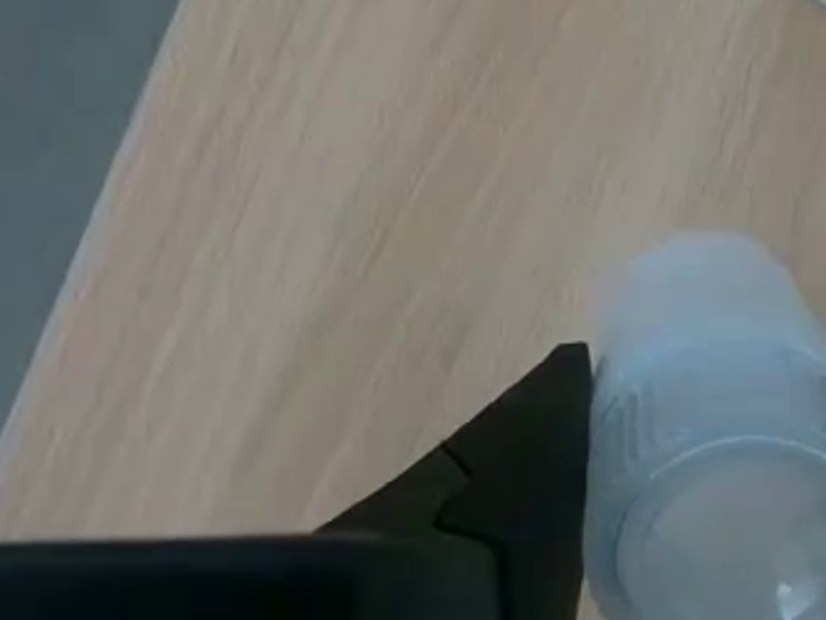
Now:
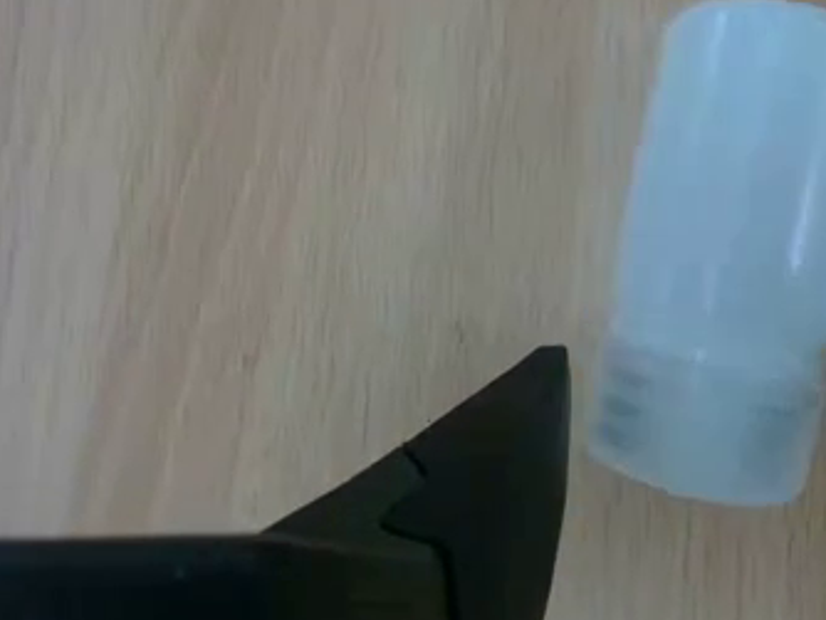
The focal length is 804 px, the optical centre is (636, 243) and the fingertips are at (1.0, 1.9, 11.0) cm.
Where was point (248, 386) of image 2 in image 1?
[442, 380]
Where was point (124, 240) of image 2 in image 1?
[352, 217]
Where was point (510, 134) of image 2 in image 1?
[745, 199]
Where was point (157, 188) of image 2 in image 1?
[394, 176]
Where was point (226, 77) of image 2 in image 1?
[483, 90]
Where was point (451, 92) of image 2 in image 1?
[697, 147]
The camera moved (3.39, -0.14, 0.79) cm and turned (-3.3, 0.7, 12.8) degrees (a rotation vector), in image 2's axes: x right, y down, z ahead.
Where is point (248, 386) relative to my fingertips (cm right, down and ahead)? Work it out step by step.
In image 1: (442, 380)
Lens distortion: small
Corrected for the turn = (442, 380) rotated by (3.3, -0.7, -12.8) degrees = (463, 374)
Disparity in x = 463 - 248 = 215 px
Pixels from centre = 463 - 636 = -173 px
Depth = (focal length * move right - pixels from centre * move ahead) / disparity = (804 * 3.39 - (-173) * 0.79) / 215 = (2725.56 - (-136.67)) / 215 = 2862.23 / 215 = 13.3 cm
Right of the camera = (x - centre x) * depth / focal length = (248 - 636) * 13.3 / 804 = -6.4 cm
Down from the camera = (y - centre y) * depth / focal length = (386 - 243) * 13.3 / 804 = 2.4 cm
From the fingertips = (right, down, depth) - fingertips = (-6.4, 2.4, 13.3) - (1.0, 1.9, 11.0) = (-7.4, 0.5, 2.3) cm
Would the fingertips close on that exact spot? no
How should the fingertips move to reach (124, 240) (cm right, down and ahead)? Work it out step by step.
In image 1: (352, 217)
Lens distortion: small
Corrected for the turn = (352, 217) rotated by (3.3, -0.7, -12.8) degrees = (337, 236)
Disparity in x = 337 - 124 = 213 px
Pixels from centre = 337 - 636 = -299 px
Depth = (focal length * move right - pixels from centre * move ahead) / disparity = (804 * 3.39 - (-299) * 0.79) / 213 = (2725.56 - (-236.21)) / 213 = 2961.77 / 213 = 13.9 cm
Right of the camera = (x - centre x) * depth / focal length = (124 - 636) * 13.9 / 804 = -8.9 cm
Down from the camera = (y - centre y) * depth / focal length = (240 - 243) * 13.9 / 804 = -0.1 cm
From the fingertips = (right, down, depth) - fingertips = (-8.9, -0.1, 13.9) - (1.0, 1.9, 11.0) = (-9.9, -2.0, 2.9) cm
Would the fingertips close on that exact spot? no
